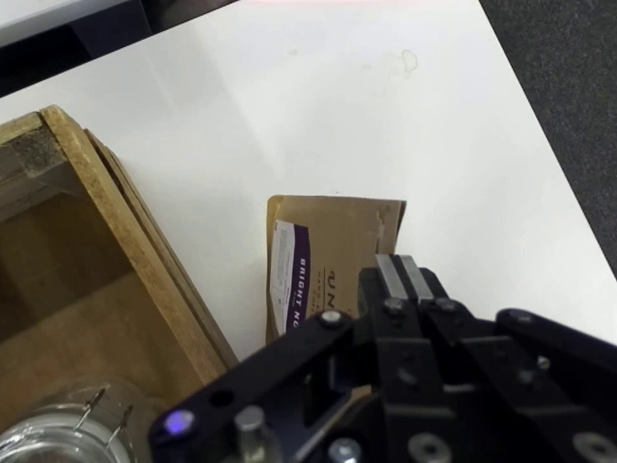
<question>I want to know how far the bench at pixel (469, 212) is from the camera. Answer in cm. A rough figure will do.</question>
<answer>Approx. 44 cm.</answer>
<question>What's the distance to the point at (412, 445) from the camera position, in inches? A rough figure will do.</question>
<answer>Approx. 3 in.</answer>
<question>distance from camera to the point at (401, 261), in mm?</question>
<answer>Approx. 166 mm.</answer>
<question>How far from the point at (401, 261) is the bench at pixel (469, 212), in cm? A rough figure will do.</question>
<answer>Approx. 30 cm.</answer>
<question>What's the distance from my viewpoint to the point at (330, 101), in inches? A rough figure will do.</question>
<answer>Approx. 16 in.</answer>
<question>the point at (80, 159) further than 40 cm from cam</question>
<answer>No.</answer>
